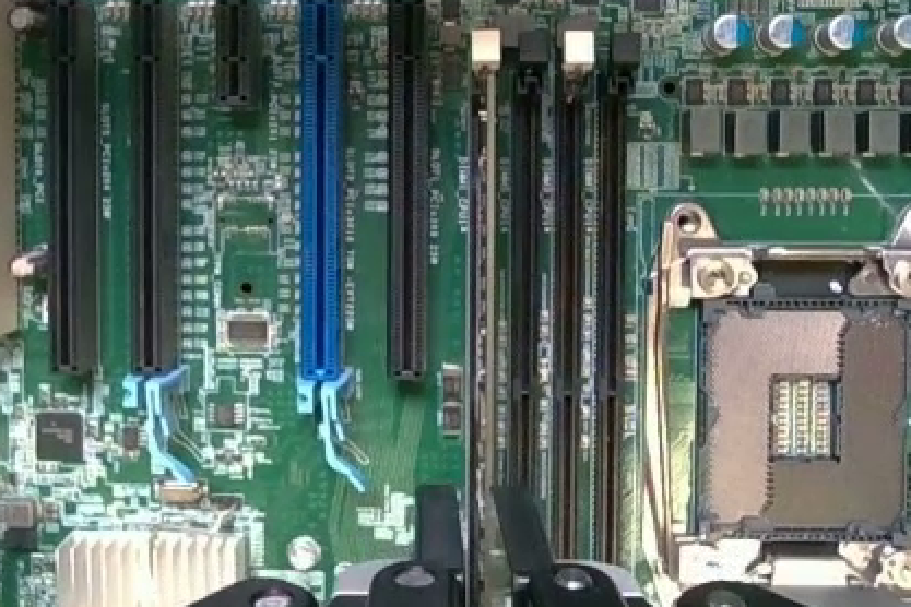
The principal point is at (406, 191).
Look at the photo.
What is the position of the ram expressed in the camera frame? Axes: x right, y down, z forward. Answer in mm. Answer: [19, 28, 205]
Where is the bare processor socket located with respect to the camera? Answer as x, y, z in mm, with axes x right, y down, z forward. Answer: [95, 50, 207]
